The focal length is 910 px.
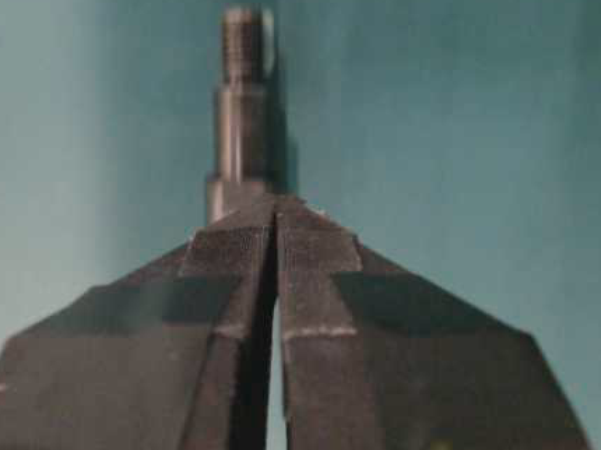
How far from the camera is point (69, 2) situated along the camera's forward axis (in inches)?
8.67

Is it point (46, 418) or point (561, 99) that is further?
point (561, 99)

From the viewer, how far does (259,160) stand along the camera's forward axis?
8.91 inches

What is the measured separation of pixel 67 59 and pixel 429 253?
0.106 metres

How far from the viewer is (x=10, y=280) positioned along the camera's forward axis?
23.9 centimetres

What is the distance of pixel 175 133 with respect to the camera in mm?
230

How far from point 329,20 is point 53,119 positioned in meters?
0.074

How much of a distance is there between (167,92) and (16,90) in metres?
0.038

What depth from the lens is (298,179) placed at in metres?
0.234

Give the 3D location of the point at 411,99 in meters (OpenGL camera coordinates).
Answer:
(0.028, 0.032, -0.229)

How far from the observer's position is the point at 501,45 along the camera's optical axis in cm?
22.6

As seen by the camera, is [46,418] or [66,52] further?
[66,52]

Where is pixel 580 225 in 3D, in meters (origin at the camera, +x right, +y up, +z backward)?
(0.074, 0.000, -0.240)

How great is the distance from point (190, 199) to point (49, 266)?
42mm

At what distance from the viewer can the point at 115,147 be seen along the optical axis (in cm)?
23.1

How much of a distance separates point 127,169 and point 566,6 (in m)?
0.117

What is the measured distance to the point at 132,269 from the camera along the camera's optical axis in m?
0.240

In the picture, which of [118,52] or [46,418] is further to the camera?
[118,52]

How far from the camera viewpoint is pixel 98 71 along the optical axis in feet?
0.739

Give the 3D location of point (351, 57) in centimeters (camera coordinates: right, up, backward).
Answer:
(1.3, 4.2, -22.6)

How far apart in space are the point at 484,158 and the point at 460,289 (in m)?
0.036
